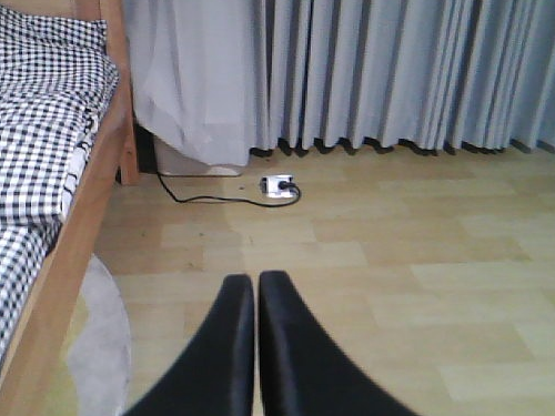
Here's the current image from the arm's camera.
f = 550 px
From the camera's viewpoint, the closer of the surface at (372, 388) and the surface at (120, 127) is the surface at (372, 388).
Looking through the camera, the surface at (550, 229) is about 1.85m away.
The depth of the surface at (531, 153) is 2.32m.
